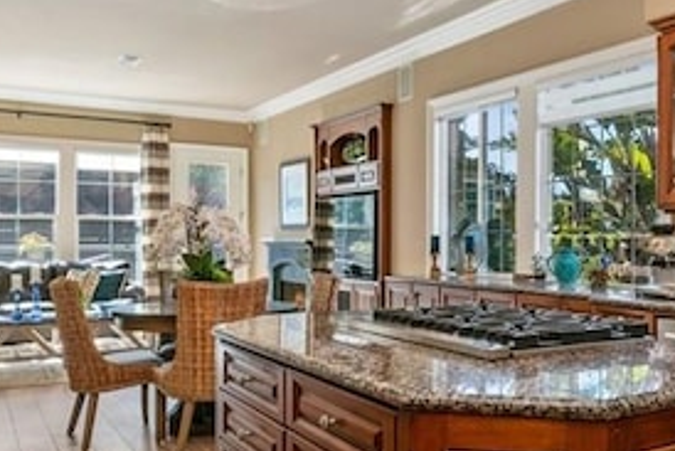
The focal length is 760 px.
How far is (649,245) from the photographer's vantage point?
3.67 metres

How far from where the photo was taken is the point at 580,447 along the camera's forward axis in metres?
1.35

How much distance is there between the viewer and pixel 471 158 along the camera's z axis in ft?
18.7

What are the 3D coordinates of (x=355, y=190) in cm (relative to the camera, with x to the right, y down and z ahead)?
(21, -32, 719)

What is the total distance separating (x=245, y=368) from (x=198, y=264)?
227cm

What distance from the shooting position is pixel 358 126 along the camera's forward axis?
23.4 feet

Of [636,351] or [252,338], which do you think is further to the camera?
[252,338]

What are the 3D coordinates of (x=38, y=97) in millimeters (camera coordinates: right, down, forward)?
(-3178, -1390, 9115)

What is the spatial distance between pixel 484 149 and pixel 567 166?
0.96 meters

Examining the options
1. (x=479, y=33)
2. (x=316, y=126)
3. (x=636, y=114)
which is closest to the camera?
(x=636, y=114)

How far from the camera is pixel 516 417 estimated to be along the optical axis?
1.38 metres

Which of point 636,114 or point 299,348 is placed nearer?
point 299,348

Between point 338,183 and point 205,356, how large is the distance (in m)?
3.60

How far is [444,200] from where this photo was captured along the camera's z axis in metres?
6.00

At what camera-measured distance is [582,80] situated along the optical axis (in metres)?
4.51

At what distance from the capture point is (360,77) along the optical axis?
729 centimetres

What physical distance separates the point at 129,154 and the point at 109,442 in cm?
544

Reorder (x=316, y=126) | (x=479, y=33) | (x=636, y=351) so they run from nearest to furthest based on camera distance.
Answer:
(x=636, y=351)
(x=479, y=33)
(x=316, y=126)

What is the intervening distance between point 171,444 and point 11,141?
5.60 meters

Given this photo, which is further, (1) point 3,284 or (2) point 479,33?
(1) point 3,284

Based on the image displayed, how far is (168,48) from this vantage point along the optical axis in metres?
6.85

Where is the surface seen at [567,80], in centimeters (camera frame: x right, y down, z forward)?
(145, -91, 461)

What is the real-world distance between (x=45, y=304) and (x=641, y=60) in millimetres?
6156
